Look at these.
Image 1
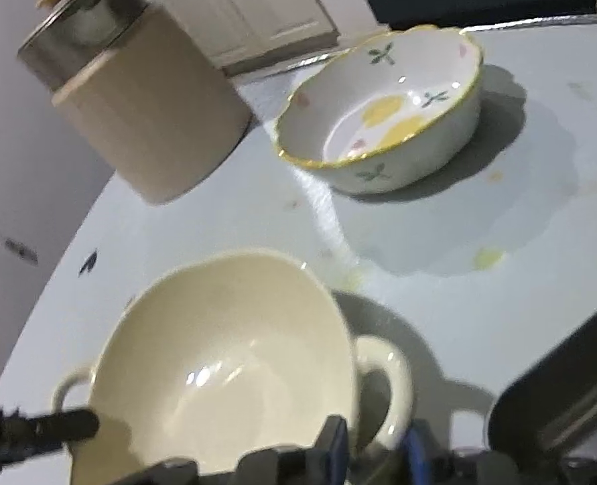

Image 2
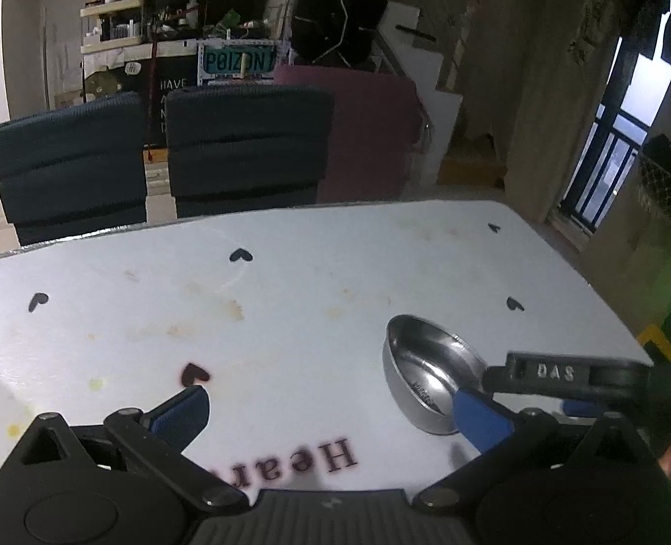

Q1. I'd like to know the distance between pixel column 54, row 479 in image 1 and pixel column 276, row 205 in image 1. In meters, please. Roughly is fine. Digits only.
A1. 0.33

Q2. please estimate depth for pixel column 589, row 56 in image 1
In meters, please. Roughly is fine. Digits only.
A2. 0.34

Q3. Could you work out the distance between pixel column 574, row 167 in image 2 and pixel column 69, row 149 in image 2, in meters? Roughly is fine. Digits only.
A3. 2.88

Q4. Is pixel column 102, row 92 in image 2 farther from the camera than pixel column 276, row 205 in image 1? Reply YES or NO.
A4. YES.

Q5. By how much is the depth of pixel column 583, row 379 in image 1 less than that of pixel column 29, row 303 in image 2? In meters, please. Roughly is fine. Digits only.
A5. 0.15

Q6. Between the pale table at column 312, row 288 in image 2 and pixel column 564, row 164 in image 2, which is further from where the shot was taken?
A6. pixel column 564, row 164 in image 2

